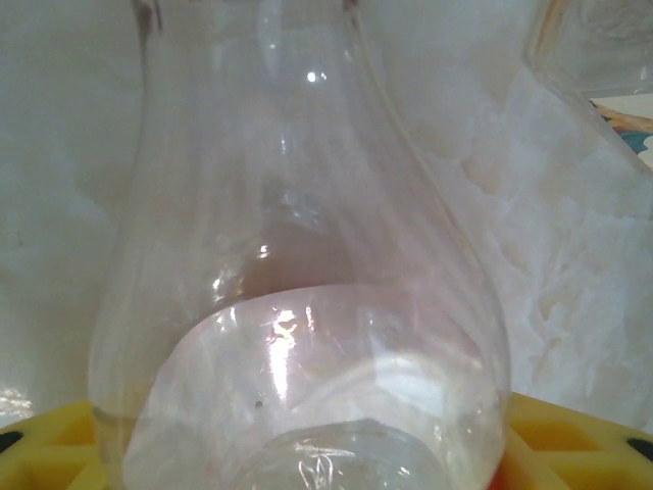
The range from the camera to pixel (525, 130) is 13.3 cm.
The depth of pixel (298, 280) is 11.0 cm.
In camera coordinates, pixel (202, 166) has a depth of 9.1 cm.
